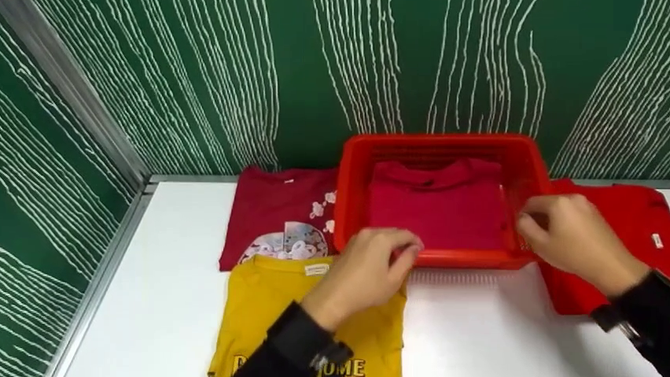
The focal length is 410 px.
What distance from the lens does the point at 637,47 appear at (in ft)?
1.95

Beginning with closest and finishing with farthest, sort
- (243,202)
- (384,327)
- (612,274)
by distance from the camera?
(612,274) < (384,327) < (243,202)

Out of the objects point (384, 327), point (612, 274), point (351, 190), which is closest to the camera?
point (612, 274)

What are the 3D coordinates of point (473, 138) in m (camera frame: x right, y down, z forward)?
(0.256, -0.092, 0.756)

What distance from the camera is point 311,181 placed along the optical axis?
842 mm

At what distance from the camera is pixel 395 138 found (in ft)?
2.54

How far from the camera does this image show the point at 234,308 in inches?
26.50

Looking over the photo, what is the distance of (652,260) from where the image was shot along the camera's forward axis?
2.162 ft

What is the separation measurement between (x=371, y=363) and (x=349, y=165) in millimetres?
331

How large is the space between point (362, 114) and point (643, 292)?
1.644ft

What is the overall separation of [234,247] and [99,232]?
30.5 centimetres

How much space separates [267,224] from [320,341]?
1.145 feet

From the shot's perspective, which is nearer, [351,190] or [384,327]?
[384,327]

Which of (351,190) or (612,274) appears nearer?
(612,274)

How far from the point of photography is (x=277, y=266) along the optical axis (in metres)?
0.72

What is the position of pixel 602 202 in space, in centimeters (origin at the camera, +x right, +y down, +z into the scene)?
(49.2, 2.6, 73.3)

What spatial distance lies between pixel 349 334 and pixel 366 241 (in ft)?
0.61

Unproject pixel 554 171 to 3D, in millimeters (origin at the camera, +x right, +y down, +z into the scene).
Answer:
(441, -35, 810)

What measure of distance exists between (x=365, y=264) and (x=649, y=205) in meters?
0.58

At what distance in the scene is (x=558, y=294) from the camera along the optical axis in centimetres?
62.6

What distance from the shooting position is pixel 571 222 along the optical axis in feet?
1.54

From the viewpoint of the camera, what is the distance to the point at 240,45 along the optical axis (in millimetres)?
672

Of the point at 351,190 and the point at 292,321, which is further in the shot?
the point at 351,190
